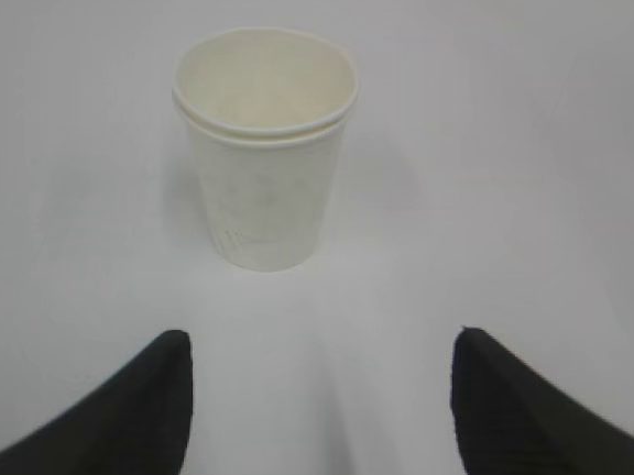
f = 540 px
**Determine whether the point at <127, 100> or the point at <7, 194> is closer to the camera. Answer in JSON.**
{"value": "point at <7, 194>"}

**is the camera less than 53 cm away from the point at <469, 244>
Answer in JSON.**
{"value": true}

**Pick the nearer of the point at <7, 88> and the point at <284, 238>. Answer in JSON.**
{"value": "point at <284, 238>"}

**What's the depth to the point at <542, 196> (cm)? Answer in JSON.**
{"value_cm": 30.2}

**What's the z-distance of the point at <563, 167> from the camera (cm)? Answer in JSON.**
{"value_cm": 32.1}

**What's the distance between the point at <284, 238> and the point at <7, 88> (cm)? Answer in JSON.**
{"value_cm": 22.8}

